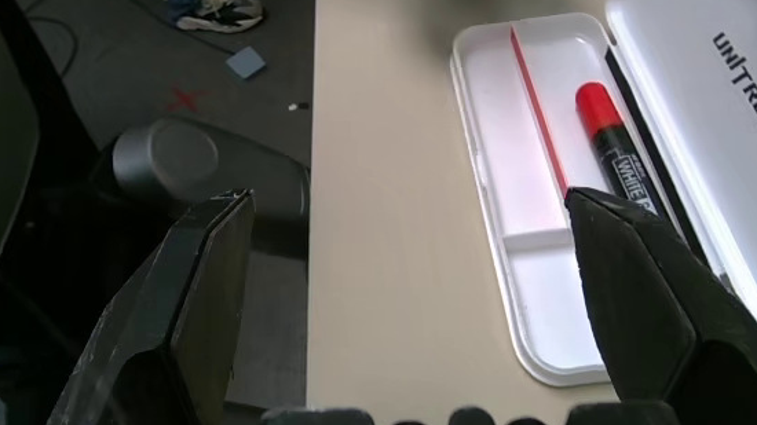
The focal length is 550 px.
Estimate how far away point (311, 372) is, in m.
0.23
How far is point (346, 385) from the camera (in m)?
0.23
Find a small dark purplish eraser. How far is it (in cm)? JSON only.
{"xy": [247, 61], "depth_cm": 138.0}
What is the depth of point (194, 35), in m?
1.46
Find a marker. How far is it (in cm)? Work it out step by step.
Pixel: (629, 180)
Edges: (600, 163), (634, 147)
Apparent size = √((634 - 600)² + (163 - 147)²) = 38 px
Physical size ≈ 1.7 cm
Distance = focal length · physical size / apparent size = 550 · 1.7 / 38 = 24.6 cm
